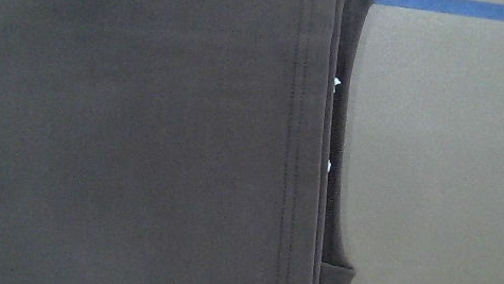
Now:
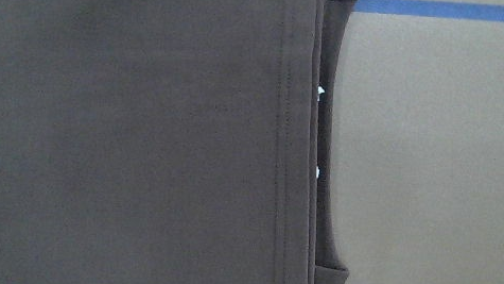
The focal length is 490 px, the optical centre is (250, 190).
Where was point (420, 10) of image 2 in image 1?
[442, 6]
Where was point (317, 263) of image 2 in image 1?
[324, 260]
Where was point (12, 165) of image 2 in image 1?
[10, 140]
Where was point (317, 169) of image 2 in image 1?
[329, 163]
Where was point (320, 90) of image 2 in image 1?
[337, 82]
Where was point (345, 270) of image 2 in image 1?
[352, 269]
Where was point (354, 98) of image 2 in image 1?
[370, 92]
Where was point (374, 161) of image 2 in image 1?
[386, 157]
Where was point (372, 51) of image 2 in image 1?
[391, 45]
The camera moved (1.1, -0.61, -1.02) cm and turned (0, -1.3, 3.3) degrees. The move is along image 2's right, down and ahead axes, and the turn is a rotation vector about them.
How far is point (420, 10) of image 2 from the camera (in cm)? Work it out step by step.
Same point in image 1: (442, 6)
Lens distortion: small
With the camera's turn undone = (442, 6) rotated by (0, 1.3, -3.3) degrees = (444, -7)
Disparity in x = 444 - 420 = 24 px
Pixels from centre = 444 - 250 = 194 px
Depth = (focal length · move right - pixels from centre · move ahead) / disparity = (490 · 1.1 - 194 · (-1.02)) / 24 = (539 - (-197.88)) / 24 = 736.88 / 24 = 30.7 cm
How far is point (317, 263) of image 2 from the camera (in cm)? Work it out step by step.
Same point in image 1: (324, 260)
Lens distortion: small
With the camera's turn undone = (324, 260) rotated by (0, 1.3, -3.3) degrees = (339, 256)
Disparity in x = 339 - 317 = 22 px
Pixels from centre = 339 - 250 = 89 px
Depth = (focal length · move right - pixels from centre · move ahead) / disparity = (490 · 1.1 - 89 · (-1.02)) / 22 = (539 - (-90.78)) / 22 = 629.78 / 22 = 28.6 cm
